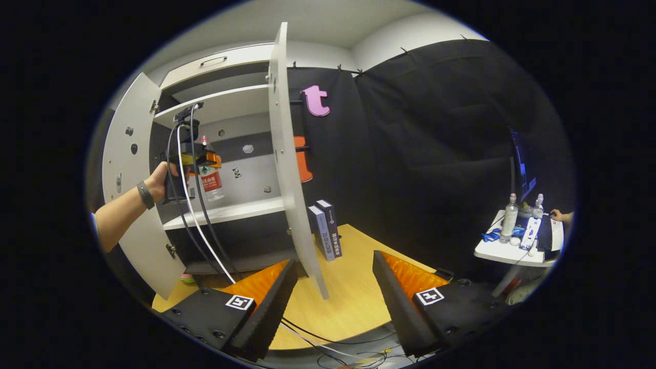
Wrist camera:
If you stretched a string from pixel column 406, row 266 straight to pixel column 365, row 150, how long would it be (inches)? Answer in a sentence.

Pixel column 365, row 150 lies at a distance from pixel column 406, row 266 of about 43.9 inches.

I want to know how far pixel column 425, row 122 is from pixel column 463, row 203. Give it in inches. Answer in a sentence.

The straight-line distance between pixel column 425, row 122 and pixel column 463, row 203 is 22.9 inches.

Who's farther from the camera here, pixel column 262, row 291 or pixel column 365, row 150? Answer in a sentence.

Of pixel column 262, row 291 and pixel column 365, row 150, the one sitting further away is pixel column 365, row 150.

